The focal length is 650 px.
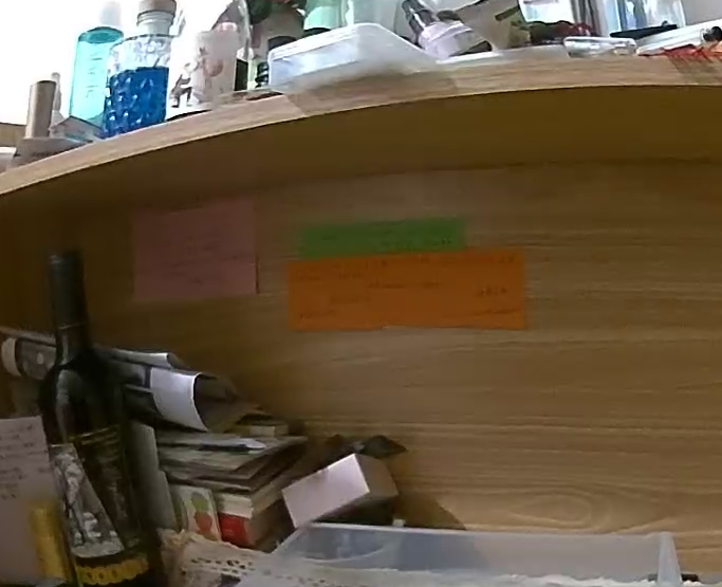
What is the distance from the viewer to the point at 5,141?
54.8 cm

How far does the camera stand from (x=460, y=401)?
0.521m

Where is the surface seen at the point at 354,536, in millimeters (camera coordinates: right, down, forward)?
(-8, 167, 434)

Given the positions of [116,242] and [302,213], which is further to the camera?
[116,242]

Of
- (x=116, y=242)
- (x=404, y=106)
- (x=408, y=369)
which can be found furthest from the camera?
(x=116, y=242)

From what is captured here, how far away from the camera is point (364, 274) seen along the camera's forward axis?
1.793 feet

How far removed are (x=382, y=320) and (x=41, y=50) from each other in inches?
22.58

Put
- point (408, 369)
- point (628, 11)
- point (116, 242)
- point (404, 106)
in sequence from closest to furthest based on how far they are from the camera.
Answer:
point (404, 106) < point (628, 11) < point (408, 369) < point (116, 242)

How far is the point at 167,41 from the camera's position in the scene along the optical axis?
41.4 centimetres

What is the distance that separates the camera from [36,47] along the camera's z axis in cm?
71.5

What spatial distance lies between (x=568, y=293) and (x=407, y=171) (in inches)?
6.33

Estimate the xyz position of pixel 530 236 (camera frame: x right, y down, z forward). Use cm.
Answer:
(12.8, -4.6, 49.4)

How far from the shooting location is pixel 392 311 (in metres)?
0.539

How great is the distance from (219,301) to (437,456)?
0.805 feet

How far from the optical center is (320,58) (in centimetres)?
29.7

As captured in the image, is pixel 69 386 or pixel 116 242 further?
pixel 116 242

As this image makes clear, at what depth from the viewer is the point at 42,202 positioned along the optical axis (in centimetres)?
48.7

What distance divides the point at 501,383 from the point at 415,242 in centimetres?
13.3

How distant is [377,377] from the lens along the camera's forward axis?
547 mm

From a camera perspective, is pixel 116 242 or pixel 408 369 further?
pixel 116 242

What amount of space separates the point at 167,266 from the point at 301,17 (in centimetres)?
26.3

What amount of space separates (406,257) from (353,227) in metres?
0.053

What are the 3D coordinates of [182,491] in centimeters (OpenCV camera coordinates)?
(-14.6, 14.6, 48.8)
